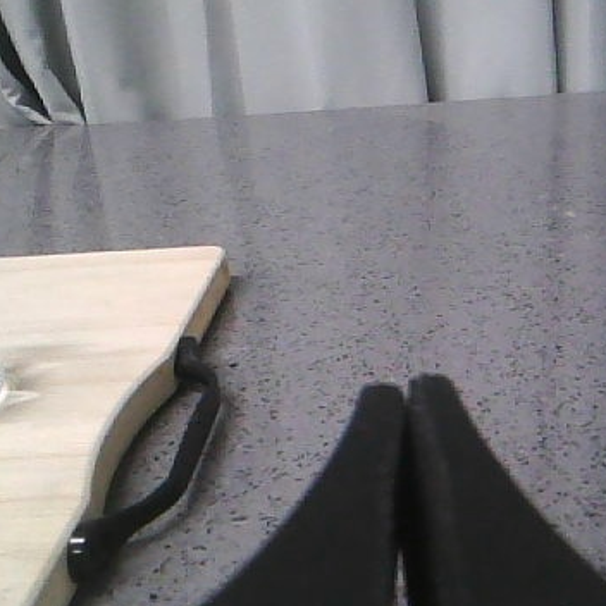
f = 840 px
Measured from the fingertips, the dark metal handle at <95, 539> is 15 centimetres away.
